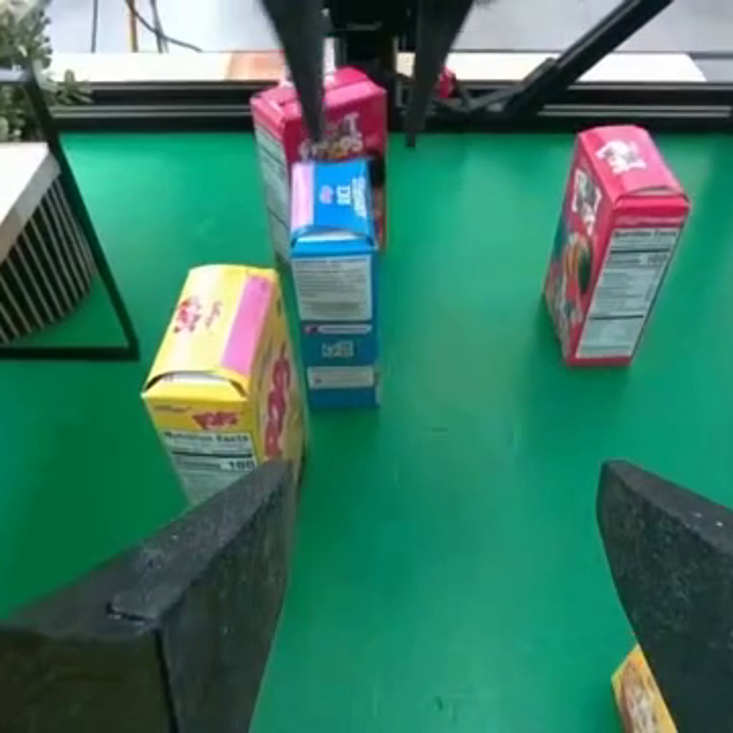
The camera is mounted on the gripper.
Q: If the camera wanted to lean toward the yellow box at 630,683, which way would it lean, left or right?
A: Right.
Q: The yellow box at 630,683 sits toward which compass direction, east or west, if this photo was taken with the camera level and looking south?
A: West.
